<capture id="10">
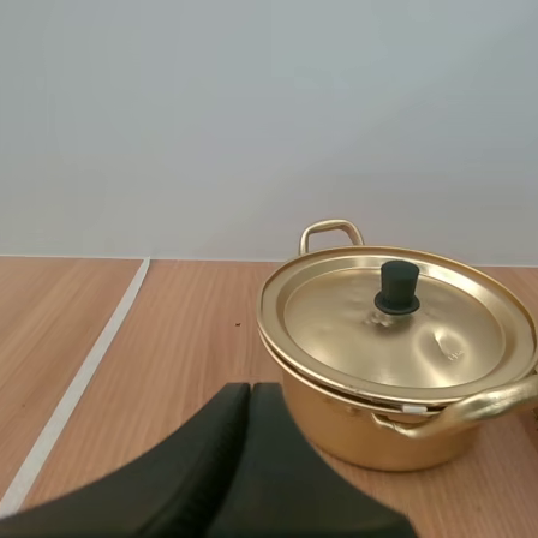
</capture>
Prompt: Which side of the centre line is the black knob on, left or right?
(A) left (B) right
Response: (B) right

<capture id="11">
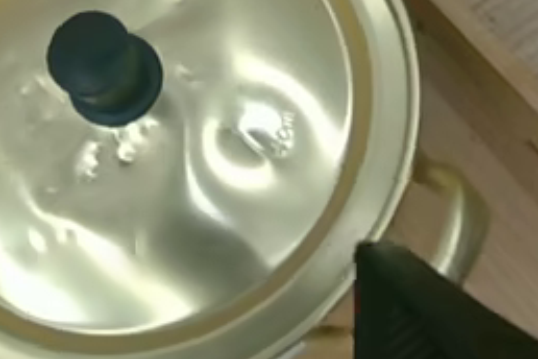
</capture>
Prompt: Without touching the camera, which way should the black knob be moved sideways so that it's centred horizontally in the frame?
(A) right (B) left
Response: (A) right

